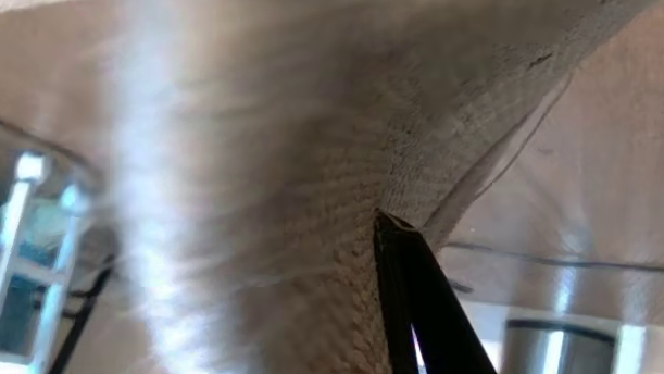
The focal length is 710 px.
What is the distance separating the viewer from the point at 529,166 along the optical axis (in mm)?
694

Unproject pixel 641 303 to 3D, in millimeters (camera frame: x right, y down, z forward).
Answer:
(464, 178, 1078)

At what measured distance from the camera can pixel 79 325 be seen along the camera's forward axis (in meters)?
1.51

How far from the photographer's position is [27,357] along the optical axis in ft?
3.29

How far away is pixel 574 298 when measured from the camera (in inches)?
45.03

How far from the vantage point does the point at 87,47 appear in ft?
2.11

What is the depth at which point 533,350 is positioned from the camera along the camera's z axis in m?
1.37

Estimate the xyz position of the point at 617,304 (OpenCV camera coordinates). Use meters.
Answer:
(0.448, 0.188, 1.126)

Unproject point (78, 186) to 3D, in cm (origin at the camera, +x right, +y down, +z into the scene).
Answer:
(-39.6, 0.0, 108.8)

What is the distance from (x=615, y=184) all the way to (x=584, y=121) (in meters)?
0.14

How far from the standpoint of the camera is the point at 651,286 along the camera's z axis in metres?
0.98

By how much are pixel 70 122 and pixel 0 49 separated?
18.2 centimetres

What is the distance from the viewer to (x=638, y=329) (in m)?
1.24

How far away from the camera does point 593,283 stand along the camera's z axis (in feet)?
3.39
